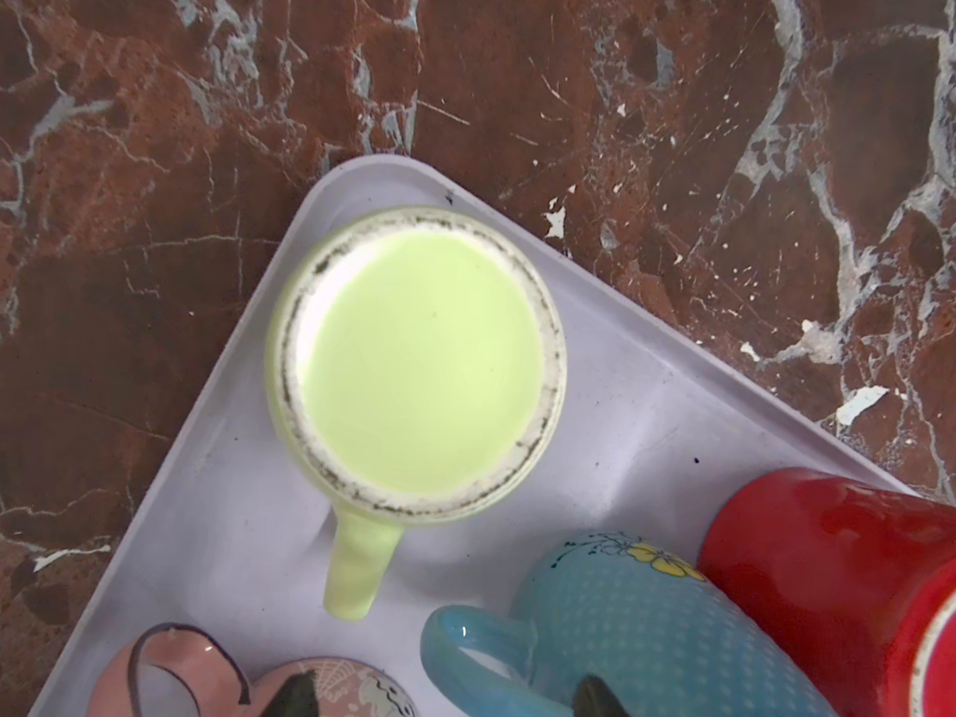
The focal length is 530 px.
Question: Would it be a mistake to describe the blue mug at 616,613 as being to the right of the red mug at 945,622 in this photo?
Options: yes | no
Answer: yes

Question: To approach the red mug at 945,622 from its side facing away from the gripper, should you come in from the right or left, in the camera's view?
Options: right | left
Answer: right

